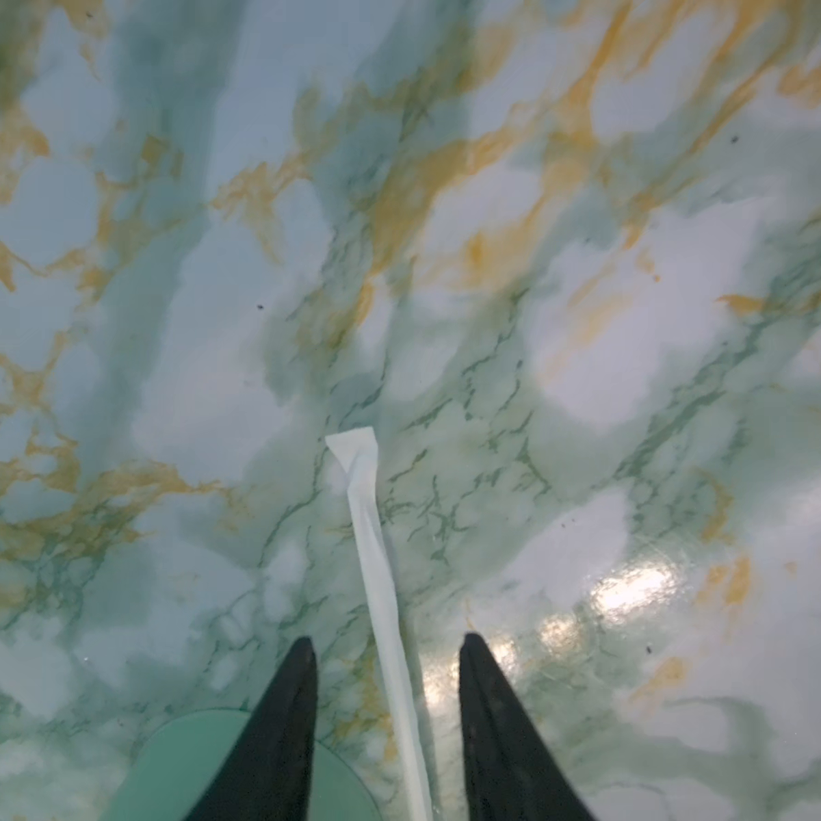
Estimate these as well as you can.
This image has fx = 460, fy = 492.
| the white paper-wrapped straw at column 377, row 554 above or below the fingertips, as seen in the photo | above |
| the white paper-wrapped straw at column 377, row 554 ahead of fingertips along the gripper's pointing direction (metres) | 0.040 |
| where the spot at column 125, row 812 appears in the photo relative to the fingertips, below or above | below |
